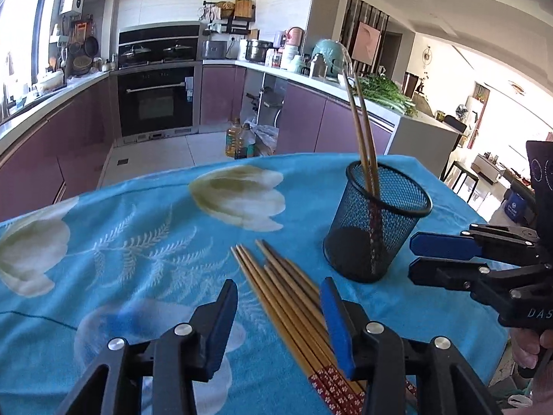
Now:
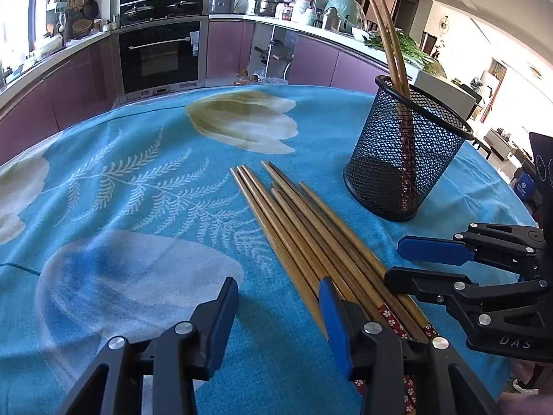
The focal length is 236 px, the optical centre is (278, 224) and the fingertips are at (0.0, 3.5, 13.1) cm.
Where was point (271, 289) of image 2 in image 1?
[266, 343]
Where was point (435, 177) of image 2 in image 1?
[399, 245]
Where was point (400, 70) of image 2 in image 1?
[369, 151]
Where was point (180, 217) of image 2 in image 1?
[194, 289]
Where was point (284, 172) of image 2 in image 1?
[274, 249]
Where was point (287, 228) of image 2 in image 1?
[277, 298]
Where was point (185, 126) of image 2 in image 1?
[190, 204]
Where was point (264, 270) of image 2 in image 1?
[260, 329]
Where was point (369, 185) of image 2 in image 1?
[342, 257]
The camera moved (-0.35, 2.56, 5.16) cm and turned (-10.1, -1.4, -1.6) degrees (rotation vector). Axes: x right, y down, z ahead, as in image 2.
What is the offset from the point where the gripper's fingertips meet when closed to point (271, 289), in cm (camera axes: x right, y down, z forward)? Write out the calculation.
In image 1: (266, 343)
Lens distortion: too large to triangulate
Estimated depth ≈ 13.1 cm
Right of the camera = (x - centre x) * depth / focal length = (271 - 278) * 13.1 / 236 = -0.4 cm
Down from the camera = (y - centre y) * depth / focal length = (289 - 224) * 13.1 / 236 = 3.6 cm
From the fingertips = (right, down, depth) - fingertips = (-0.4, 3.6, 13.1) - (0.0, 3.5, 13.1) = (-0.4, 0.1, 0.0) cm
If I closed now, would that point be between the fingertips? yes
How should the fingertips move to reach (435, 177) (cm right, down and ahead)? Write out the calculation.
In image 1: (399, 245)
Lens distortion: too large to triangulate
Estimated depth ≈ 15.1 cm
Right of the camera ≈ 12.2 cm
Down from the camera ≈ -3.6 cm
From the fingertips = (right, down, depth) - fingertips = (12.2, -3.6, 15.1) - (0.0, 3.5, 13.1) = (12.2, -7.1, 2.0) cm
If I closed now, would that point be between the fingertips? no
